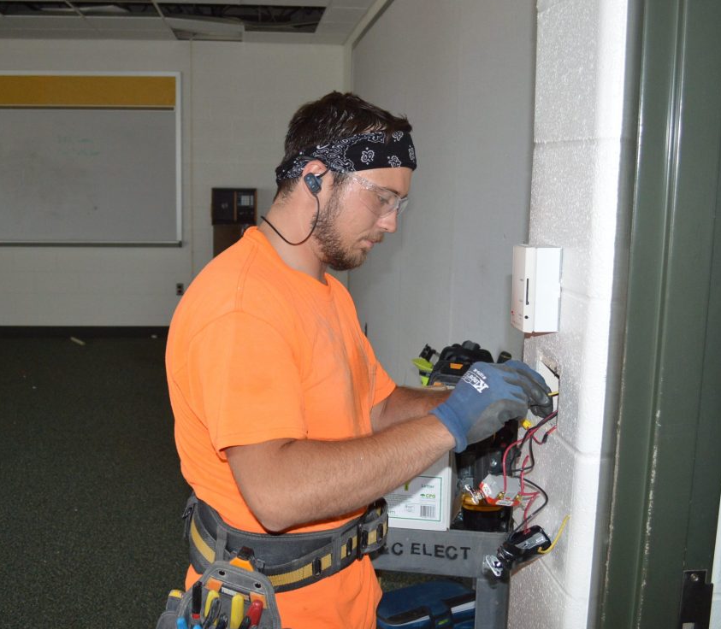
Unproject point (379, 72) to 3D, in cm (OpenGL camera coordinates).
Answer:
(12, 157, -461)

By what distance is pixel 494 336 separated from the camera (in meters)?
2.50

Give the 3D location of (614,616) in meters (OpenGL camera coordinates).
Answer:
(0.35, -0.41, -0.98)

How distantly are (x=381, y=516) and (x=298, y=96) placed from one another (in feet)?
18.9

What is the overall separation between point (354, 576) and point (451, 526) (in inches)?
14.2

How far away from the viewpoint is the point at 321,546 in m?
1.17

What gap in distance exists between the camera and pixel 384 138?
4.06 feet

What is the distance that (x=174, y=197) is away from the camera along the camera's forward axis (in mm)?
6624

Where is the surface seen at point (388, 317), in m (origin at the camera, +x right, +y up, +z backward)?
(0.17, -0.02, -4.33)

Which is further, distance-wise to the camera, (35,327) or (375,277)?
(35,327)

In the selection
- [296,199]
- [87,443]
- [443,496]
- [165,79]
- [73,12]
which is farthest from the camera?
[165,79]

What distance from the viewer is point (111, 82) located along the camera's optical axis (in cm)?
641

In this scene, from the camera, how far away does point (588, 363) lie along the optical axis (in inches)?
38.2

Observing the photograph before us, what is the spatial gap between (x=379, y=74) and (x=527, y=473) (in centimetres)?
385

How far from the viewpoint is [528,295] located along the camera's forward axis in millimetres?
1079

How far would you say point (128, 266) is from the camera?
674 cm

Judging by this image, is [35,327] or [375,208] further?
[35,327]

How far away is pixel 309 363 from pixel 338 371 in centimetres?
7

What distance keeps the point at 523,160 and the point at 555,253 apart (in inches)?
50.6

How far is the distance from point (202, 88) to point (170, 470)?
13.1 feet

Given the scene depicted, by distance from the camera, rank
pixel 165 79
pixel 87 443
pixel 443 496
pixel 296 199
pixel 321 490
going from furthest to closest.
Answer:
pixel 165 79, pixel 87 443, pixel 443 496, pixel 296 199, pixel 321 490

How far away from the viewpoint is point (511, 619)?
133 cm

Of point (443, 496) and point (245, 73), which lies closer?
point (443, 496)
